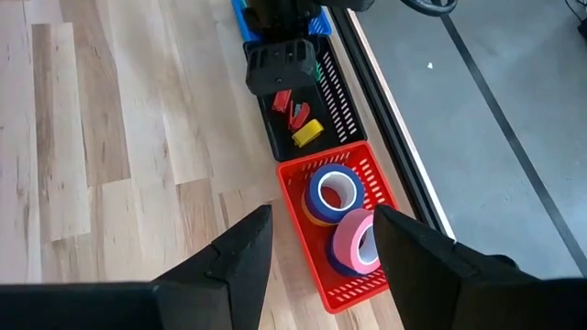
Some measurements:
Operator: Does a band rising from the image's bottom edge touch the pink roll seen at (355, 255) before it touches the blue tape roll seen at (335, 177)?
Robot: yes
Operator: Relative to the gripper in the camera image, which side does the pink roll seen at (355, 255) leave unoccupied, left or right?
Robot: left
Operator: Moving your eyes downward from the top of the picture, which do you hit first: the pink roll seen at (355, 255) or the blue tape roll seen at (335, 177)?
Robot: the blue tape roll
